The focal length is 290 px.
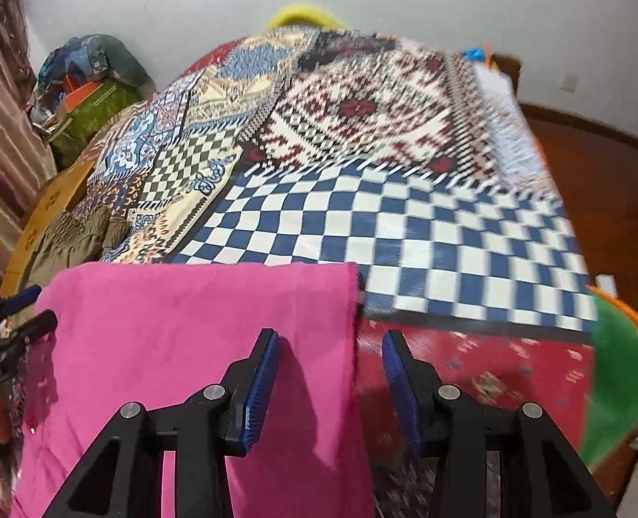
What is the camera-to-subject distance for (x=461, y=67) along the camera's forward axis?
0.788 ft

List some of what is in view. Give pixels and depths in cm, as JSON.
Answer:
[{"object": "red patterned sheet", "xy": [477, 369], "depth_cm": 11.1}]

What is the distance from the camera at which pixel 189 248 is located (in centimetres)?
16.6

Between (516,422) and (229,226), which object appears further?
(229,226)

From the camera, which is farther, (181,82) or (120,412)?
(181,82)

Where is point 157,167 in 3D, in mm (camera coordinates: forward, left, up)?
(362, 237, 135)

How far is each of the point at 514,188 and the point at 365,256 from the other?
11.8cm

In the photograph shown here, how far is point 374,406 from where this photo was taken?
0.368ft

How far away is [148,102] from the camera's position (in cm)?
71.4

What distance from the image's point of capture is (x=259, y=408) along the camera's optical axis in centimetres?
8.2

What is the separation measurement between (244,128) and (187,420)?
256 mm

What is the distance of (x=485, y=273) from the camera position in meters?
0.130

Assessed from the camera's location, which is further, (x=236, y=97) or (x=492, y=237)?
(x=236, y=97)

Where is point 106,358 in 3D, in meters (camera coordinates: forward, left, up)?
(0.120, 0.118, -0.053)

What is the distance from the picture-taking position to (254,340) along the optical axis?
0.408ft

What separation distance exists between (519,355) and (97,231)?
1.356 feet

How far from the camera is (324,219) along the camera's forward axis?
16.7cm

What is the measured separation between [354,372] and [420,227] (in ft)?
0.277
